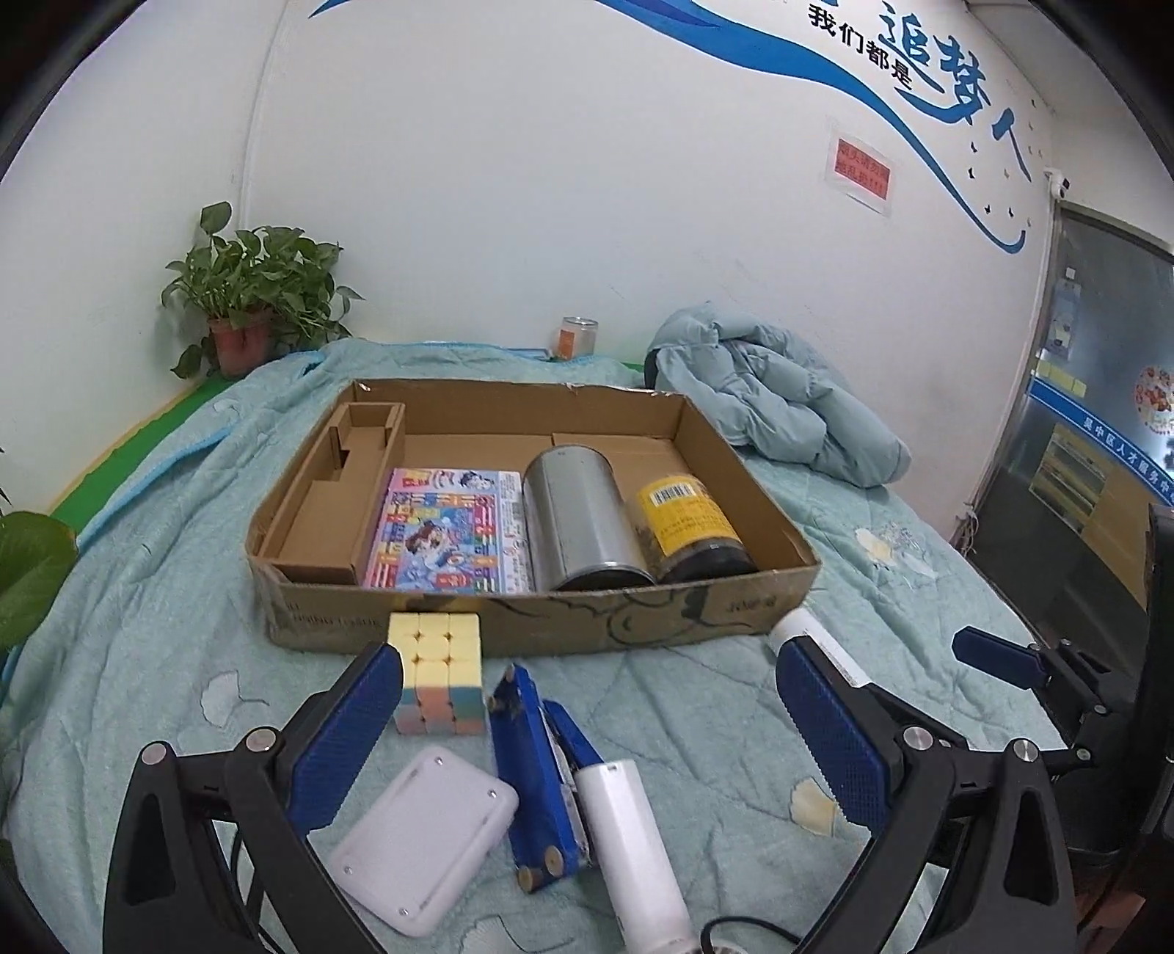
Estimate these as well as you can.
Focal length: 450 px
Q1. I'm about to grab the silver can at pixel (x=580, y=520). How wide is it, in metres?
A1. 0.090 m

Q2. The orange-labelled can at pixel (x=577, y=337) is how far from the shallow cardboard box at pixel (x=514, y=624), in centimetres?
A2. 89.0 cm

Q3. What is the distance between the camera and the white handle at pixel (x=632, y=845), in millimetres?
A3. 190 mm

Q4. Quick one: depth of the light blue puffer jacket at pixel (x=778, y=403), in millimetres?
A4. 718 mm

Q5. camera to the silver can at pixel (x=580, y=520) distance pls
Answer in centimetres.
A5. 36.3 cm

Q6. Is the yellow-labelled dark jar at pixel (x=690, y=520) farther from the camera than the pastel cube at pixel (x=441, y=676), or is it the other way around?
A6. the yellow-labelled dark jar

